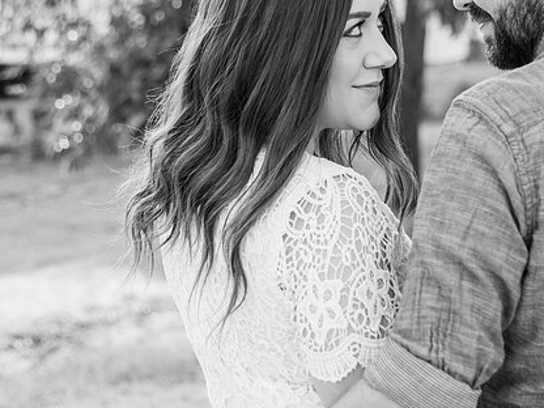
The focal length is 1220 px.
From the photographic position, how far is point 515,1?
1827 mm

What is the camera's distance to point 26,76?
17.7m

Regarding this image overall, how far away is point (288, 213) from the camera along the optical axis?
6.19 feet

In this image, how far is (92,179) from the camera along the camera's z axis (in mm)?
15589

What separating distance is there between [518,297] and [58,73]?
8.93 metres

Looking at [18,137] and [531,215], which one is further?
[18,137]

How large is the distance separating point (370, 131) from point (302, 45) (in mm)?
584

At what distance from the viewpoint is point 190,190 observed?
2.07 m

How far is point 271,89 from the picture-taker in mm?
1988

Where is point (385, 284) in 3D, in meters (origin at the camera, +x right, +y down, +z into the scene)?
(0.17, 0.12, 1.88)

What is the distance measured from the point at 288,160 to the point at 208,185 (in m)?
0.18

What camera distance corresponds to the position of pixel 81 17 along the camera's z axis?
9867mm

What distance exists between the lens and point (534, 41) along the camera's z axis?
186cm

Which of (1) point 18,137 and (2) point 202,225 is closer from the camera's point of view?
(2) point 202,225

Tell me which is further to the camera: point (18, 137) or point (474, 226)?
point (18, 137)

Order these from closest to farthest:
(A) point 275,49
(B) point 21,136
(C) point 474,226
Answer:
(C) point 474,226
(A) point 275,49
(B) point 21,136

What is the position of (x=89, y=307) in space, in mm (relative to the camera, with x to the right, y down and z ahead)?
(-1269, 722, 8540)

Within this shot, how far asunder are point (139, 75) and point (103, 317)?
2.01 m

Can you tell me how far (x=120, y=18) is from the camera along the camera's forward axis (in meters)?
9.57

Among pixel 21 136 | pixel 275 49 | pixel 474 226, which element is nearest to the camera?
pixel 474 226

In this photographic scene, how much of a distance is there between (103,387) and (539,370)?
16.4 ft

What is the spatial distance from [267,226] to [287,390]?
282 millimetres

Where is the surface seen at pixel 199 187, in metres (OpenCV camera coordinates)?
(-0.12, -0.03, 2.05)
